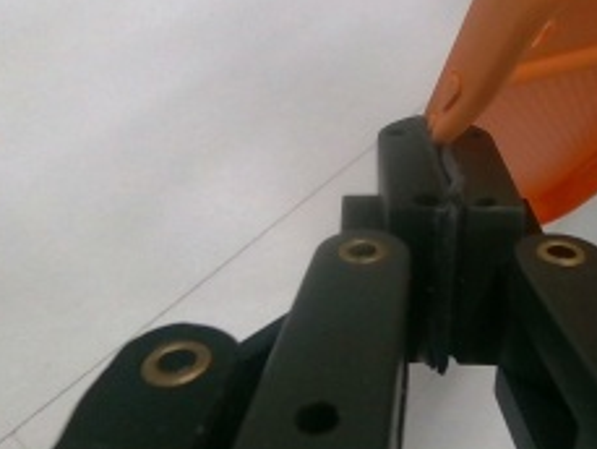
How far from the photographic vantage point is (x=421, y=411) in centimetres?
22.6

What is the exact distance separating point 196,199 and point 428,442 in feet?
0.444

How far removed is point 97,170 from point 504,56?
7.27 inches

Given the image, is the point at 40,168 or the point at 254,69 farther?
the point at 254,69

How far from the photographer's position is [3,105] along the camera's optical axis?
0.780 ft

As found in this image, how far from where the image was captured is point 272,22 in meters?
0.281

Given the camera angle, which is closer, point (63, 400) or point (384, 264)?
point (384, 264)

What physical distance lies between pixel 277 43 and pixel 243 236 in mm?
101

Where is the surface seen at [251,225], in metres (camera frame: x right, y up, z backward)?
(-0.018, 0.000, -0.240)

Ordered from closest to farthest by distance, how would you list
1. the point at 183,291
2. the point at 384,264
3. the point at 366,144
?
the point at 384,264 → the point at 183,291 → the point at 366,144

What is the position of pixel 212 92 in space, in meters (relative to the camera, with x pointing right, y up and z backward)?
(-0.037, 0.058, -0.259)

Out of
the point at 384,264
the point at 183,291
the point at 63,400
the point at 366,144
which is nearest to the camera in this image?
the point at 384,264

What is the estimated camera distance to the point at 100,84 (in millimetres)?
250

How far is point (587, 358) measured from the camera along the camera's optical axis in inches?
2.23

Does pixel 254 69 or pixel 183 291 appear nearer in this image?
pixel 183 291

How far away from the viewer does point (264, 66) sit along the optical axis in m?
0.270

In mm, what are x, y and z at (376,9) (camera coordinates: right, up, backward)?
(42, 115, -299)

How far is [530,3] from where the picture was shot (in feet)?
0.260

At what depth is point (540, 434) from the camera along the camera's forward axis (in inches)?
2.84

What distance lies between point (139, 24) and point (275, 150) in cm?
8.2

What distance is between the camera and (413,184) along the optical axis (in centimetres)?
9.4

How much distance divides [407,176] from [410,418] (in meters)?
0.155

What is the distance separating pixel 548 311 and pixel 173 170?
0.197 meters
